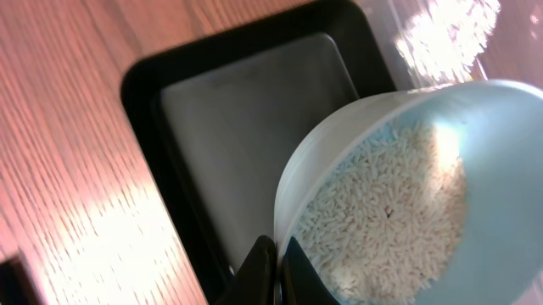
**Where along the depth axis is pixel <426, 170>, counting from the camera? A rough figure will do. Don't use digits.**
thirteen centimetres

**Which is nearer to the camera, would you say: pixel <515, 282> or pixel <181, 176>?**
pixel <515, 282>

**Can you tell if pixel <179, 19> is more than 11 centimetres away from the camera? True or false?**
true

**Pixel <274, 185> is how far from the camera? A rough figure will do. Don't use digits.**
twenty-three centimetres

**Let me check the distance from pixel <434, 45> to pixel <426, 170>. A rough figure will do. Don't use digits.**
nineteen centimetres

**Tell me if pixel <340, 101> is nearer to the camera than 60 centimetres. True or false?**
true

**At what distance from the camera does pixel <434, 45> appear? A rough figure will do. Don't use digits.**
twenty-six centimetres

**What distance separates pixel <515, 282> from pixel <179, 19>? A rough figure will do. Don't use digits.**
twenty-seven centimetres

